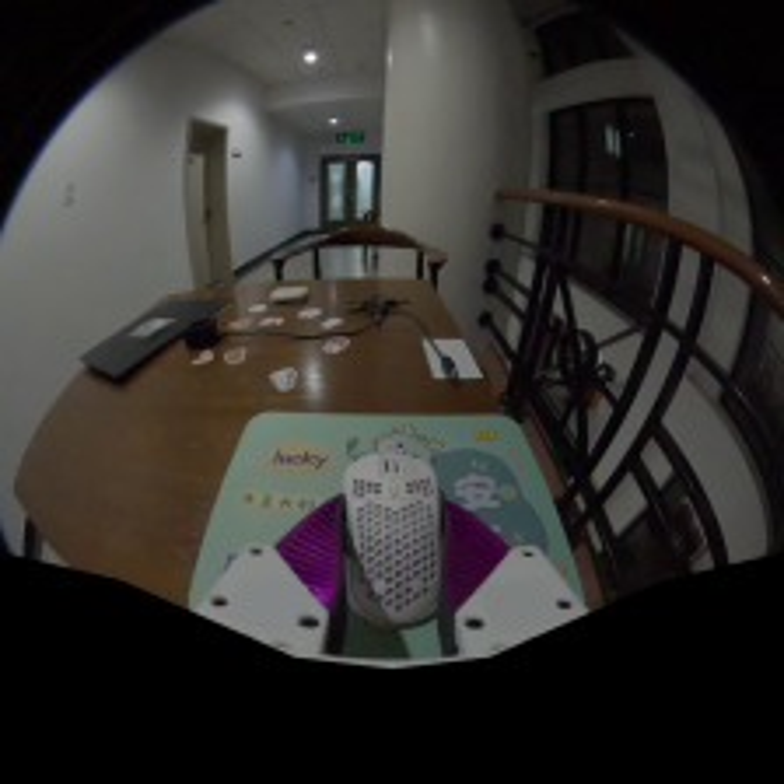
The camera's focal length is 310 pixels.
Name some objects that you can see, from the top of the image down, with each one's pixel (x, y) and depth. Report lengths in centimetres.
- wooden chair: [369, 236]; 122.7 cm
- small sticker: [337, 344]; 40.9 cm
- white paper sheet: [456, 348]; 41.2 cm
- small sticker: [285, 379]; 33.7 cm
- green mouse pad: [281, 467]; 23.2 cm

